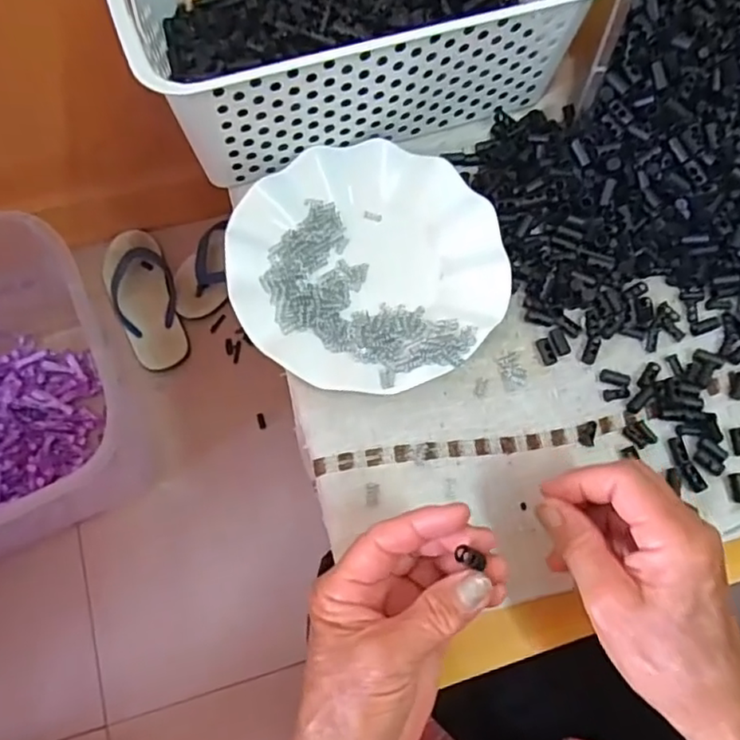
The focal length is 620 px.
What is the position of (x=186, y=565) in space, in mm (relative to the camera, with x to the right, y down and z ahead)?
(-259, 276, 870)

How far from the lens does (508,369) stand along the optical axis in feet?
1.36

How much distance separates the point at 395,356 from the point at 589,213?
17.1 cm

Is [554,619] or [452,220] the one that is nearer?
[554,619]

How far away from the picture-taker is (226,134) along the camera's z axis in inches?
15.51

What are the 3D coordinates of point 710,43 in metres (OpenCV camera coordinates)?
(0.225, -0.216, 0.408)

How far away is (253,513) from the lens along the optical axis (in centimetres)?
92.4

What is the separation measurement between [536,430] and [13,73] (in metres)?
0.67

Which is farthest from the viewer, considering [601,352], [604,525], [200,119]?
[601,352]

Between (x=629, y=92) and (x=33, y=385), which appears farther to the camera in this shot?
(x=33, y=385)

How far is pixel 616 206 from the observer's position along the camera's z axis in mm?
428

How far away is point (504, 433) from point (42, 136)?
0.69 metres

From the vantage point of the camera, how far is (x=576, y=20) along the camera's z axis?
40.5 cm

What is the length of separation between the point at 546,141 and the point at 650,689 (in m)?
0.34

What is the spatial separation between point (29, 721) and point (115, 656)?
0.568 feet

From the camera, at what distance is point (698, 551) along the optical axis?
27.9 centimetres

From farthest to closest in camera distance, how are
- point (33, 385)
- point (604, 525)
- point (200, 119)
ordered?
point (33, 385) > point (200, 119) > point (604, 525)

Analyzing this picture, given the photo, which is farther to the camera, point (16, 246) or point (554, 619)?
point (16, 246)

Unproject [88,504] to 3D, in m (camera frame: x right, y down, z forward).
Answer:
(-0.385, 0.184, 0.846)

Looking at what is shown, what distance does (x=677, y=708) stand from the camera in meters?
0.28

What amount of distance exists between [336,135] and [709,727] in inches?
15.82

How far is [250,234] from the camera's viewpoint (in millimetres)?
422

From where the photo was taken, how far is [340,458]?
1.286ft
